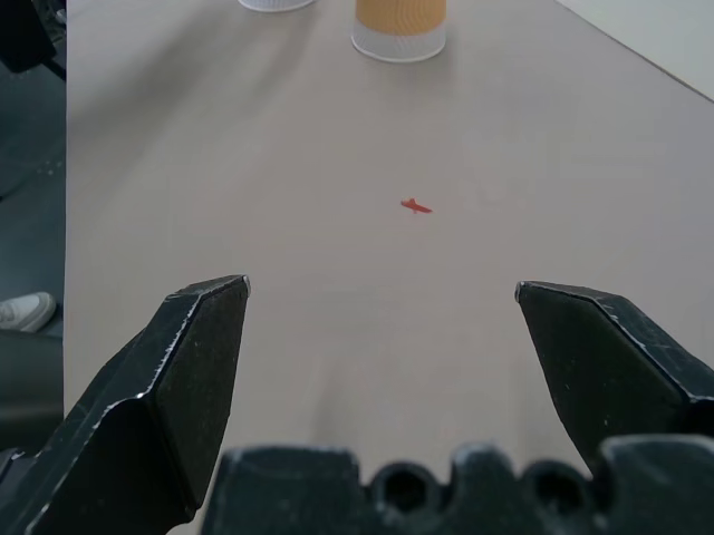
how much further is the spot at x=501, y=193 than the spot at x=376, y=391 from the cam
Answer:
Depth-wise, the spot at x=501, y=193 exceeds the spot at x=376, y=391 by 67 mm.
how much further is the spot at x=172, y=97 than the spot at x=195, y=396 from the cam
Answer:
Depth-wise, the spot at x=172, y=97 exceeds the spot at x=195, y=396 by 229 mm.
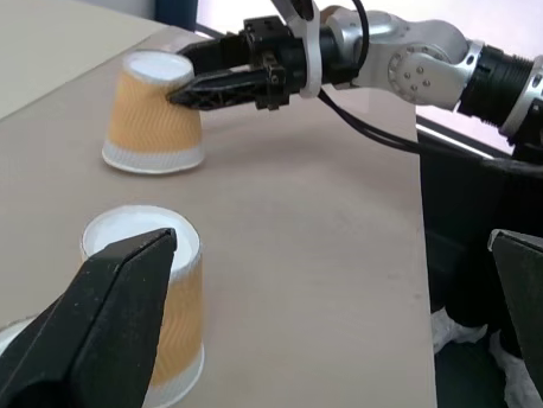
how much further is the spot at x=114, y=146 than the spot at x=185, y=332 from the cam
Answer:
Depth-wise, the spot at x=114, y=146 exceeds the spot at x=185, y=332 by 162 mm.
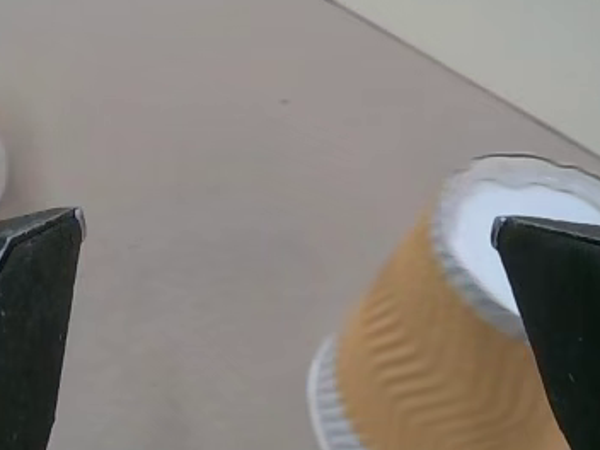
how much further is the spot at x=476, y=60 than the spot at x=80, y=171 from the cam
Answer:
Depth-wise, the spot at x=476, y=60 exceeds the spot at x=80, y=171 by 111 mm.
